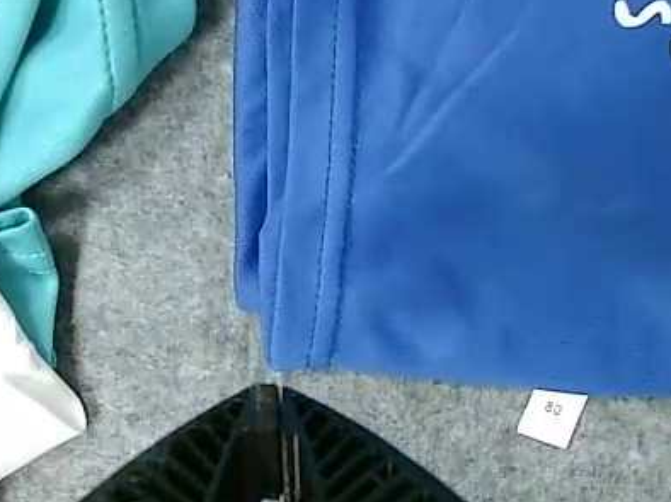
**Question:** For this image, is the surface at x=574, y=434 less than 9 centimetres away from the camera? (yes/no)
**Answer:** no

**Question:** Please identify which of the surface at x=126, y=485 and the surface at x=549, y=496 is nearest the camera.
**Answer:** the surface at x=126, y=485

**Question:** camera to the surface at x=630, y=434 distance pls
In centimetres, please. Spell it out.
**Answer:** twenty-one centimetres

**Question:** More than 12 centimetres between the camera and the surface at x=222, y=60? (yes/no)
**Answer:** yes

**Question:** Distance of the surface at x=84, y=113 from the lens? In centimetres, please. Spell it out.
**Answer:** nineteen centimetres

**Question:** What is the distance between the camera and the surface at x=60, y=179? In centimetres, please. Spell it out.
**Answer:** twenty-two centimetres

